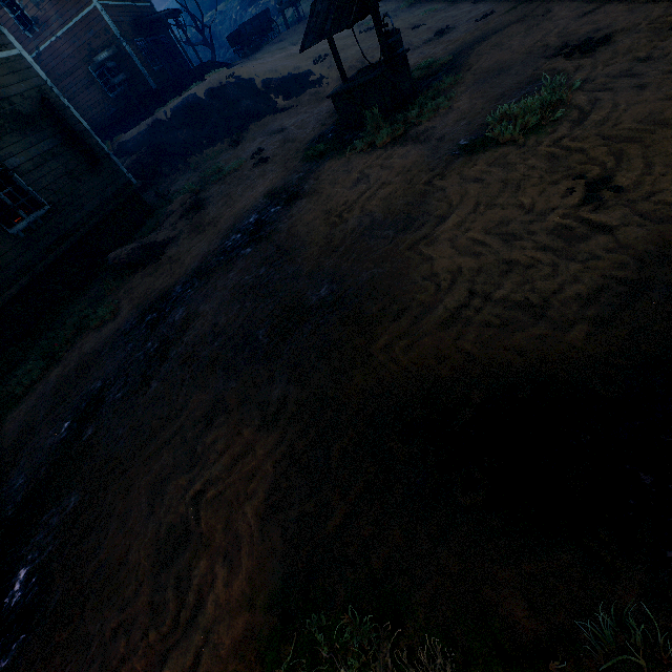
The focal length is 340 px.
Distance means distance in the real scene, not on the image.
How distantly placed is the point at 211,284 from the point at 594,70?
6286mm

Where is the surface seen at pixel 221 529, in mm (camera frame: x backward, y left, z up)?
(-2443, 836, -1409)

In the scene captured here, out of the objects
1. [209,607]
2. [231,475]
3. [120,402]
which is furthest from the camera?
[120,402]

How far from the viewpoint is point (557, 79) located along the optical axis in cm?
444

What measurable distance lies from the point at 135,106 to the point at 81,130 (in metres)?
13.3

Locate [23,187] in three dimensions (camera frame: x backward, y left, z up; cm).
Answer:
(-884, 821, 391)

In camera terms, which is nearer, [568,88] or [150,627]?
[150,627]

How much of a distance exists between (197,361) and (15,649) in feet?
9.02

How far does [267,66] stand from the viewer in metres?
15.2

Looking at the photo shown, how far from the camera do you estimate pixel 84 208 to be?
33.3 feet

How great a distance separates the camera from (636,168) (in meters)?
2.98

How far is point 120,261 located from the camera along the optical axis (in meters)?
8.11

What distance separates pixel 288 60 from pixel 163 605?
19.7m

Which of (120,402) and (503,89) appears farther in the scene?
(503,89)

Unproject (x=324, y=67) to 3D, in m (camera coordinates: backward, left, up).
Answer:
(-13.70, 0.45, 10.93)

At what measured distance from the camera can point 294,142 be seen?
10.1 metres

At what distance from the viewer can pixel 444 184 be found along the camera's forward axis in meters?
4.21

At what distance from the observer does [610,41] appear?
491 centimetres

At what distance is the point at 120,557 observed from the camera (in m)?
2.72

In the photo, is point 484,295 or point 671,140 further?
point 671,140

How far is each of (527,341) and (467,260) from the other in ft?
3.54

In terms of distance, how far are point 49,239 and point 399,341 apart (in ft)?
35.3

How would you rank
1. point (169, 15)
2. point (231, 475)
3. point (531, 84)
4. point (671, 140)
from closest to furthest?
point (231, 475) < point (671, 140) < point (531, 84) < point (169, 15)
